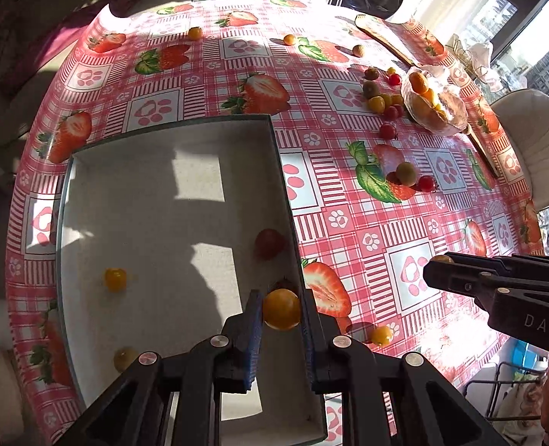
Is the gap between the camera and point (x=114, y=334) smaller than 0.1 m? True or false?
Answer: false
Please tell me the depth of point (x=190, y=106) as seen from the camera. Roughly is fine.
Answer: 0.24 m
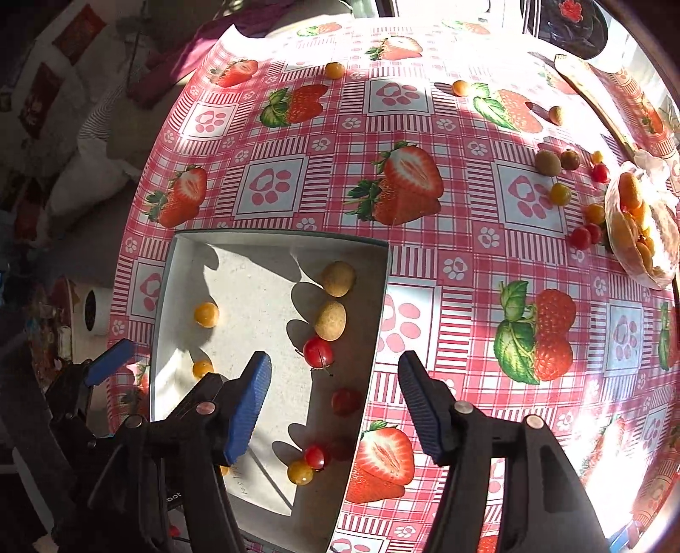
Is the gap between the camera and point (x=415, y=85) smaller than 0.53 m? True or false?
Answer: true
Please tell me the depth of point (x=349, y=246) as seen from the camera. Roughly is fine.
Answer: 0.19 m
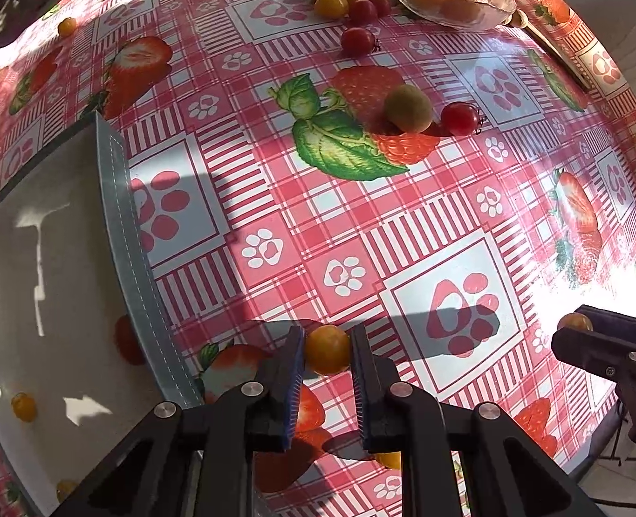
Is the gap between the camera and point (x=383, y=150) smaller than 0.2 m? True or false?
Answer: true
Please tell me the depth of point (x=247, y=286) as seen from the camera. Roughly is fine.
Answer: 0.13 m
